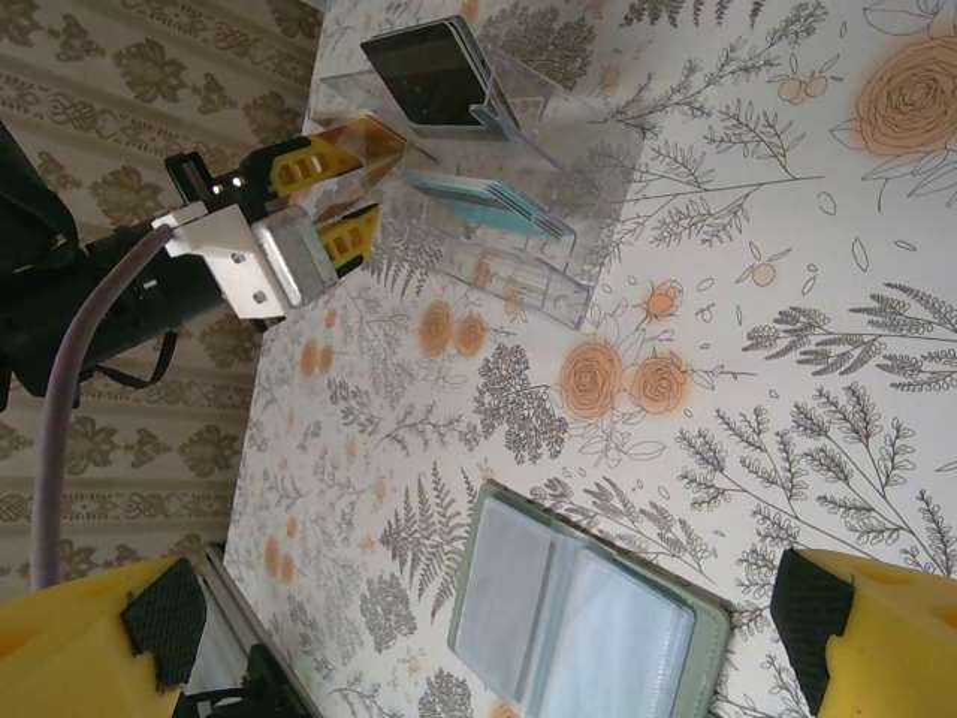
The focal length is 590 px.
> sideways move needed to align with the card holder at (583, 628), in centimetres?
right: 5 centimetres
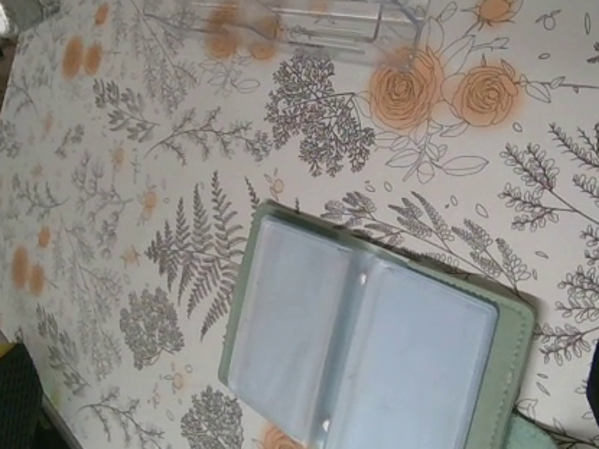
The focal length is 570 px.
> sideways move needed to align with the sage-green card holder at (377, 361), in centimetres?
right: 3 centimetres
